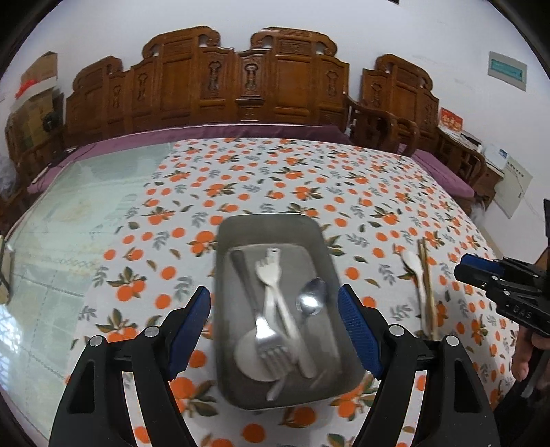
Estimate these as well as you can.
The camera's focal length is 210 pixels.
> In this picture, how far from the camera is the surface at [410, 183]? Reply in plain English.
The camera sees the surface at [410, 183] at a depth of 19.7 inches.
> depth from camera for the surface at [168, 203]
Reply in plain English.
The surface at [168, 203] sits 13.8 inches from the camera.
> Judging from the image, how far is the surface at [347, 242] from the surface at [214, 191]? Reply in plain English.
Between the surface at [347, 242] and the surface at [214, 191], the distance is 10.0 inches.
